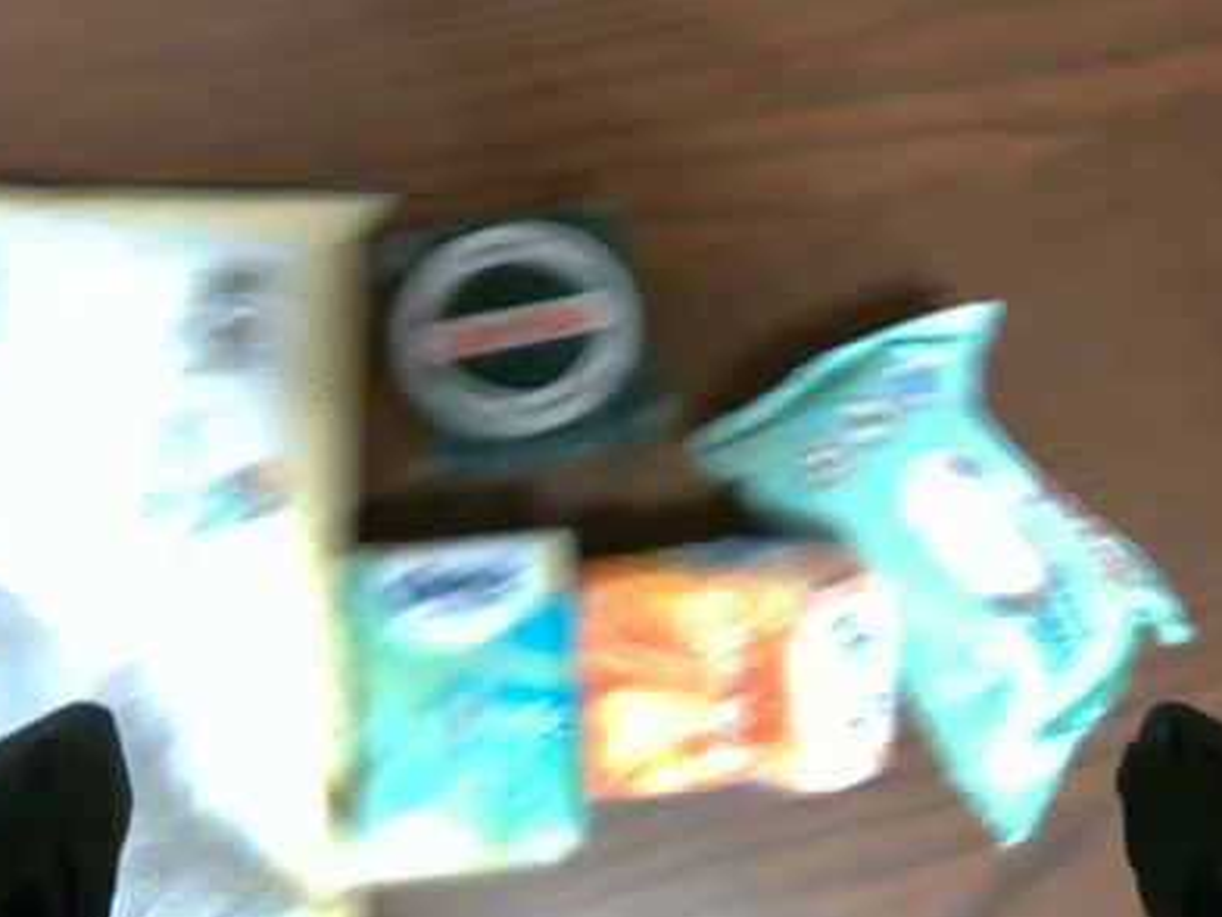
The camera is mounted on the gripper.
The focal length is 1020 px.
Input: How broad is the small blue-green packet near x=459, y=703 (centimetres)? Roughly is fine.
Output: 5 centimetres
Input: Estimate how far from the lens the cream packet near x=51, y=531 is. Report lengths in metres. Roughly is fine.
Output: 0.22 metres
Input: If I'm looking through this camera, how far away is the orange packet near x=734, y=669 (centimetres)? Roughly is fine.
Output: 23 centimetres
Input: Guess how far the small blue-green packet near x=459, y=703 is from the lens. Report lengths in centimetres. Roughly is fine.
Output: 23 centimetres
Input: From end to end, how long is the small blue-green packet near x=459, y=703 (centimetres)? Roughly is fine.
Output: 7 centimetres
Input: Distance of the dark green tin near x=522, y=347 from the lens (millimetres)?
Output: 254 millimetres
